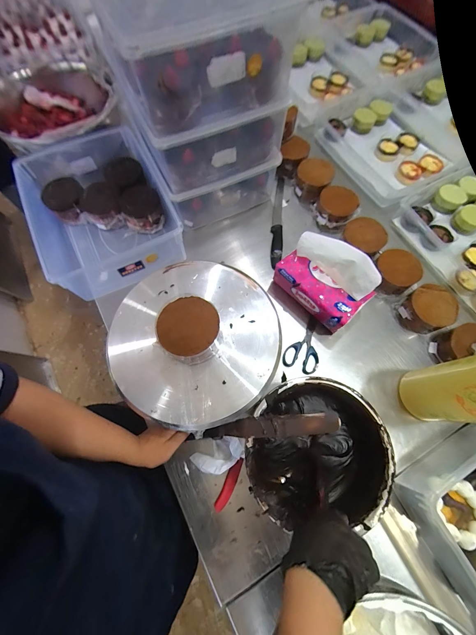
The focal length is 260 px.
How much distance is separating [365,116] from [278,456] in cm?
95.7

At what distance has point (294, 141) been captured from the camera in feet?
2.285

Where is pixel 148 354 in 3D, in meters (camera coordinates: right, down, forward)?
(-0.149, 0.061, 0.430)

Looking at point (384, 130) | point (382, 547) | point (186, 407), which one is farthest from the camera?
point (384, 130)

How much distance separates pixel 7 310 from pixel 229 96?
131.9 centimetres

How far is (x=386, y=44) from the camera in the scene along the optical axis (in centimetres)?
93.3

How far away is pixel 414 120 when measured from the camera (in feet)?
2.530

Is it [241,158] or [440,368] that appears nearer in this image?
[440,368]

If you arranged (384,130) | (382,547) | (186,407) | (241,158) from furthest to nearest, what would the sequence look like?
(384,130)
(241,158)
(382,547)
(186,407)

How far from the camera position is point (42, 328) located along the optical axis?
4.162 feet

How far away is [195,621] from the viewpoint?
940 mm

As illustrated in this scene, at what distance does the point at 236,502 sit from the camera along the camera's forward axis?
467 mm

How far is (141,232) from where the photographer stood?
0.648m

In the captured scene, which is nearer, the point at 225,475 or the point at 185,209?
the point at 225,475

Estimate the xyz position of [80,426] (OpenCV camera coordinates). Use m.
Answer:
(-0.223, 0.155, 0.364)

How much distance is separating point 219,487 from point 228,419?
0.568 feet

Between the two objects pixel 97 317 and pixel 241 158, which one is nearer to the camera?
pixel 241 158

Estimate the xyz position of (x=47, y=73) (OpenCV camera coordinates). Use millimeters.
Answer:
(-476, -608, 642)

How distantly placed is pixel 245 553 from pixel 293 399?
267 mm

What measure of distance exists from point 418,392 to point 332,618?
15.21 inches

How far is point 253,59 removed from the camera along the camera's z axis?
1.312 ft

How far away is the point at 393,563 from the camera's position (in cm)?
44.0

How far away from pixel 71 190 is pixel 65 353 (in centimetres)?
89.4
